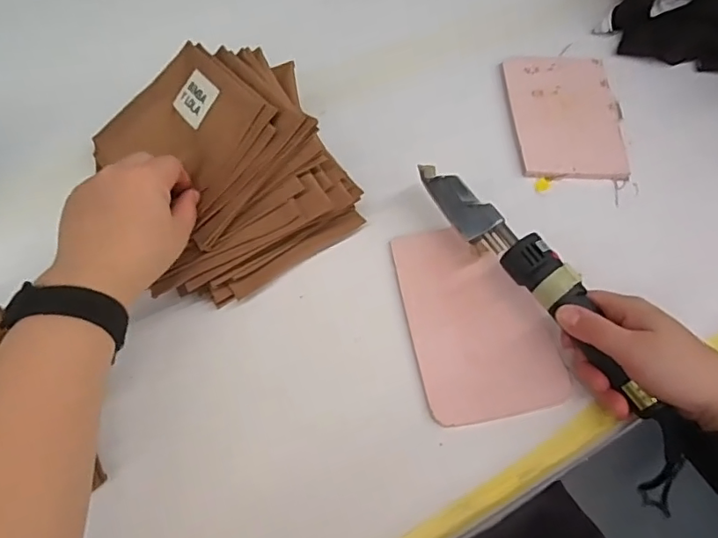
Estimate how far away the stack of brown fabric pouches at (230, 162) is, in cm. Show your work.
Edges: (185, 43), (303, 260)
Real size across the line of sight ≈ 22.4 cm
Size in pixels = √((303 - 185)² + (260 - 43)²) = 247 px
Focal length ≈ 530 px
Distance = focal length × real size / size in pixels = 530 × 22.4 / 247 = 48.1 cm
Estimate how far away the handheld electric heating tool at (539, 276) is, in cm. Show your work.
Edges: (421, 164), (659, 407)
Real size across the line of sight ≈ 27.6 cm
Size in pixels = √((659 - 421)² + (407 - 164)²) = 340 px
Distance = focal length × real size / size in pixels = 530 × 27.6 / 340 = 43.0 cm
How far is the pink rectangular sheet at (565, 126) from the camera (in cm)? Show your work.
Edges: (511, 116), (622, 116)
Real size across the line of sight ≈ 12.0 cm
Size in pixels = 622 - 511 = 111 px
Distance = focal length × real size / size in pixels = 530 × 12.0 / 111 = 57.3 cm
